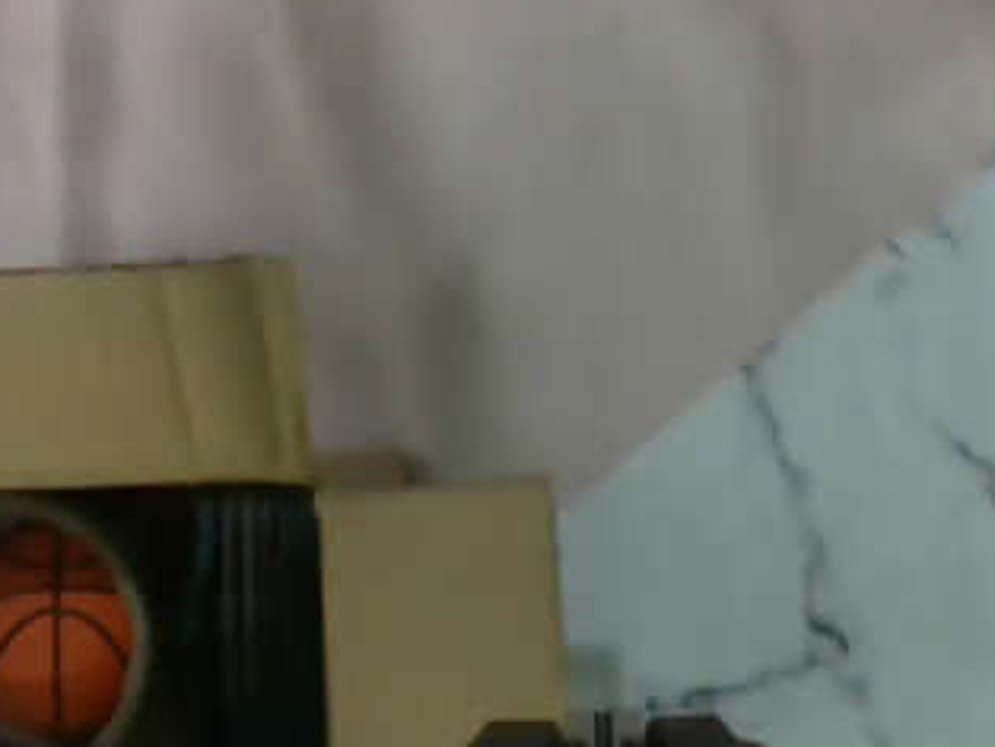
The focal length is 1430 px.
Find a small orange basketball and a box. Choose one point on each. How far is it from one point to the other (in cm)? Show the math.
Small orange basketball: at (36, 637), depth: about 39.6 cm
Box: at (87, 383), depth: about 30.5 cm
Difference in the image plane: about 8.7 cm
Depth difference = 39.6 - 30.5 = 9.1 cm
Total distance = sqrt(difference in the image plane^2 + depth difference^2) = sqrt(8.7^2 + 9.1^2) = 12.6 cm
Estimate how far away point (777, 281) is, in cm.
46.9
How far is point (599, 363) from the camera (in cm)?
46.6
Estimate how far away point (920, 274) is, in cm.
47.1
